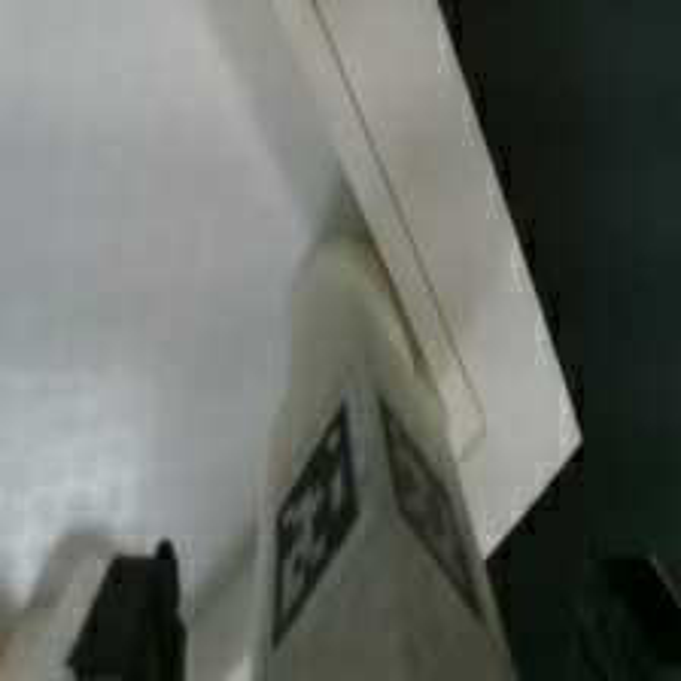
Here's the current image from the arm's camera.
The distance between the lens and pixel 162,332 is 140 mm.
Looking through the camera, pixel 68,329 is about 137 mm away.
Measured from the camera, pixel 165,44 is 121 mm away.
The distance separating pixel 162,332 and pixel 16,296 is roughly 39 mm.
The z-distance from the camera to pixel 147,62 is 122 mm.
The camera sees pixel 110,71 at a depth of 121 mm.
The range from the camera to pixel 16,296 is 133 mm.
